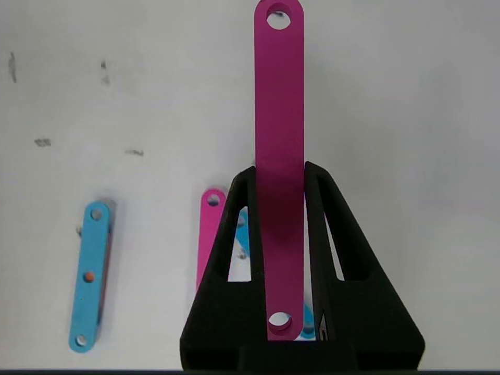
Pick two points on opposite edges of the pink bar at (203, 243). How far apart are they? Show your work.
Actual span ≈ 7.5 cm
Opposite edges: (196, 283), (215, 189)
Apparent span = sqrt((215 - 196)^2 + (283 - 189)^2) = 96 px
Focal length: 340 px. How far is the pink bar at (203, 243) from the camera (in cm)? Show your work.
Depth = focal length * actual span / apparent span = 340 * 7.5 / 96 = 26.6 cm
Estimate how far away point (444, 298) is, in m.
0.274
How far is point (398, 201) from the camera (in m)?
0.277
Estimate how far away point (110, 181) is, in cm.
27.8
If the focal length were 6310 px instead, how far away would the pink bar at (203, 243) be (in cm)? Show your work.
Depth = focal length * actual span / apparent span = 6310 * 7.5 / 96 = 493.0 cm
